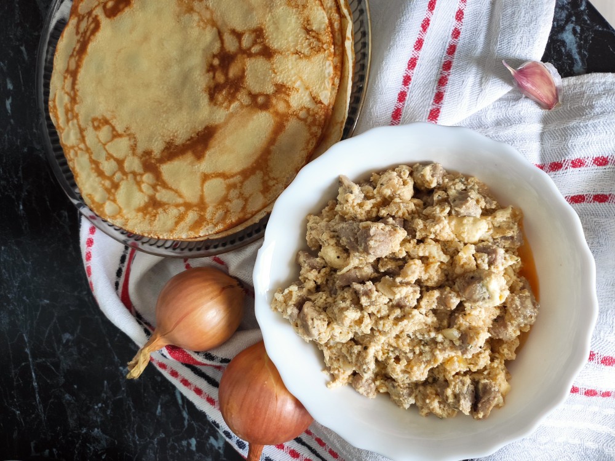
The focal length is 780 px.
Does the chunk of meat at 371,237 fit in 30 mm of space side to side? yes
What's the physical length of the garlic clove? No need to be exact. 42 mm
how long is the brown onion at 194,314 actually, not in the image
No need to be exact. 94 mm
